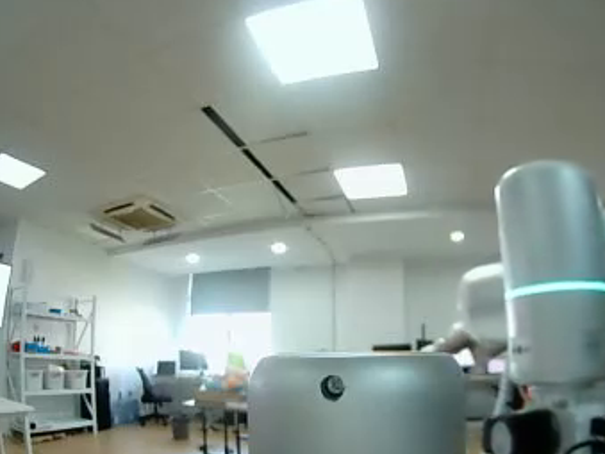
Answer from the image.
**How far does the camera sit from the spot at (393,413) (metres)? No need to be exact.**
About 0.06 metres

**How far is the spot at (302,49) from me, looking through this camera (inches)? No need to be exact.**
About 76 inches

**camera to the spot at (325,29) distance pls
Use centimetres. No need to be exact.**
About 179 centimetres

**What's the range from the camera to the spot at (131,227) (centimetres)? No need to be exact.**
About 451 centimetres

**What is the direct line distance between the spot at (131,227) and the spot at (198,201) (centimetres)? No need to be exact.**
About 124 centimetres

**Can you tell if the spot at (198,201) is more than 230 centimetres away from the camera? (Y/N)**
Y

